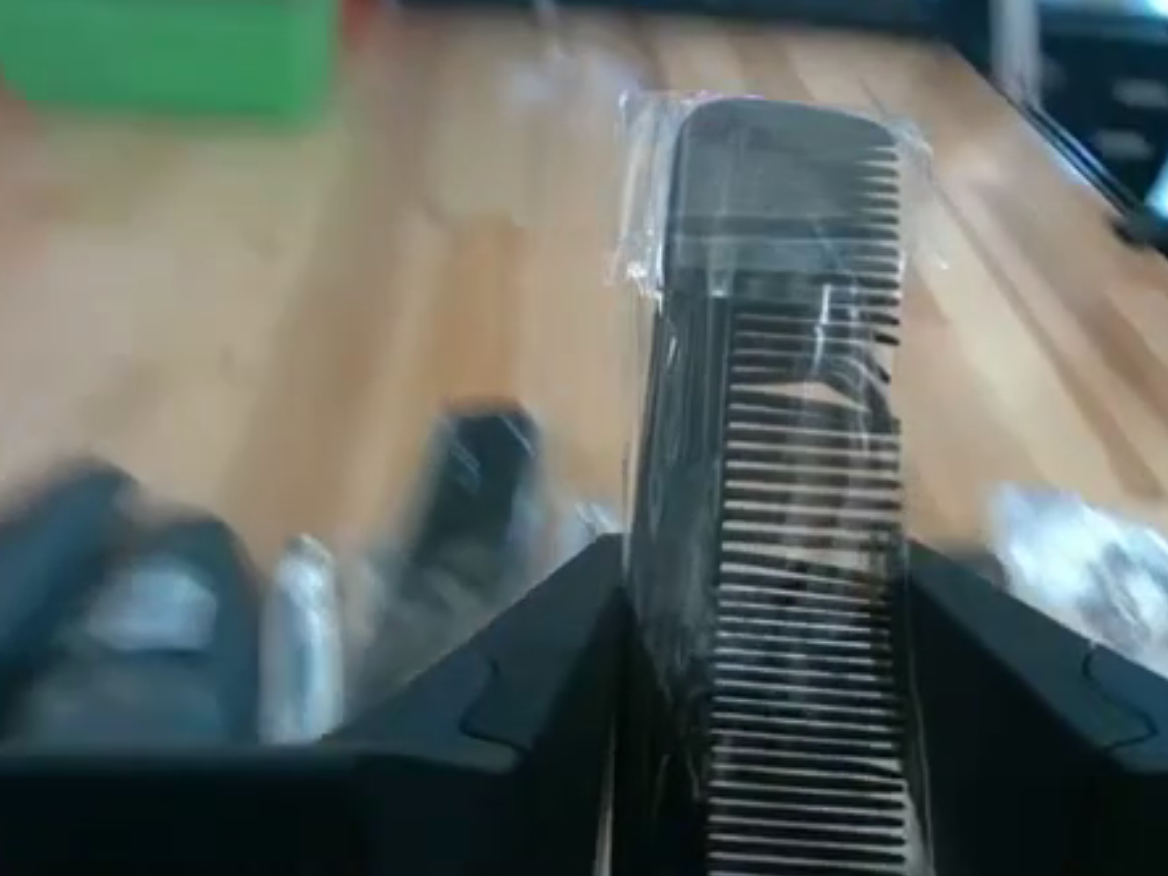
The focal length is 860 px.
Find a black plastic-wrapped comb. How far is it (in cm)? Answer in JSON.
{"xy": [765, 726], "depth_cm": 8.7}
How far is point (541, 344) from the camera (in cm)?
31.3
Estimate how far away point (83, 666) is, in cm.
16.2
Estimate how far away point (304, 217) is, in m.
0.359
